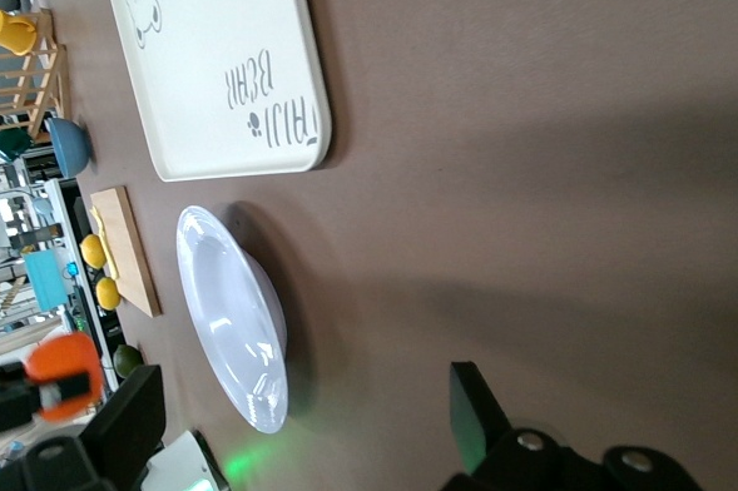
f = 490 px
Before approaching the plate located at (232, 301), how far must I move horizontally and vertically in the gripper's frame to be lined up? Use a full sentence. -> The alignment correction needed for the plate located at (232, 301) in the gripper frame is 3.8 inches to the left and 3.5 inches down.
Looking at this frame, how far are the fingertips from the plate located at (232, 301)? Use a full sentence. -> The distance separating the plate located at (232, 301) from the fingertips is 13.8 inches.
